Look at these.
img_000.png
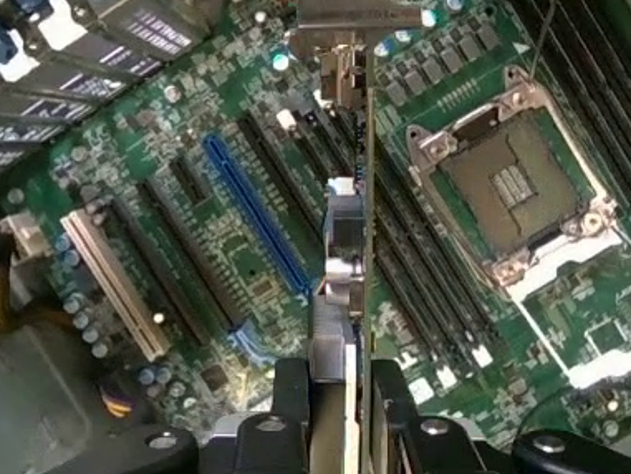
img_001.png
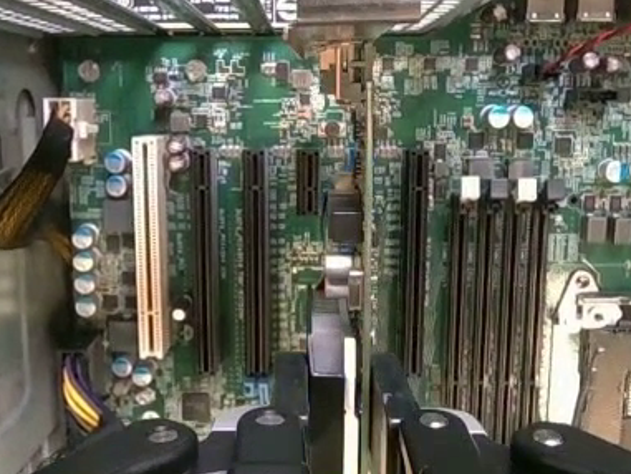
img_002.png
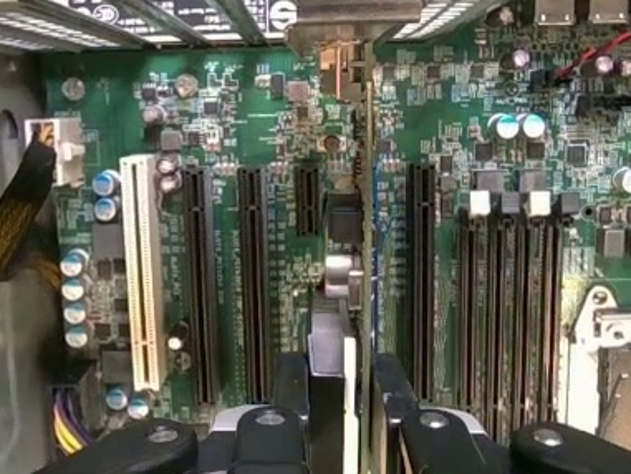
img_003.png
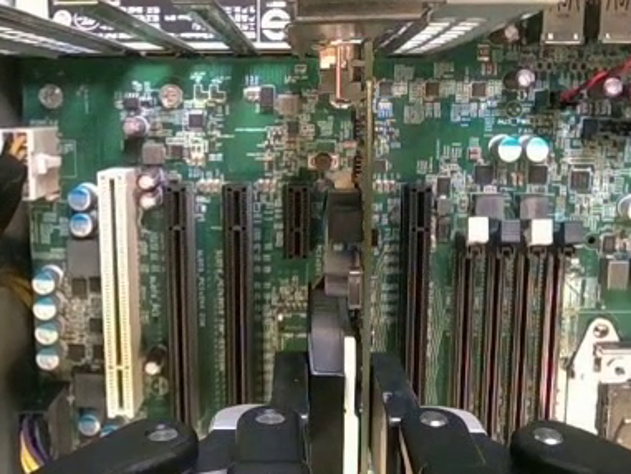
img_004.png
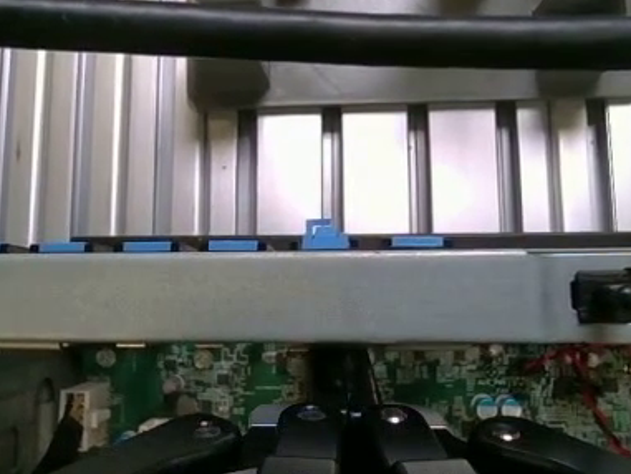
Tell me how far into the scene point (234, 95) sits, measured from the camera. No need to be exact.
295mm.

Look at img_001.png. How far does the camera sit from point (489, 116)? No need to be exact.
242mm.

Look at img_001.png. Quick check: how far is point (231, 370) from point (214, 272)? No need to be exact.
42mm.

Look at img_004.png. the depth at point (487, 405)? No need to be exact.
259mm.

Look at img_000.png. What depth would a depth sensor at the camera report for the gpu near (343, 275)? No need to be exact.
151mm.

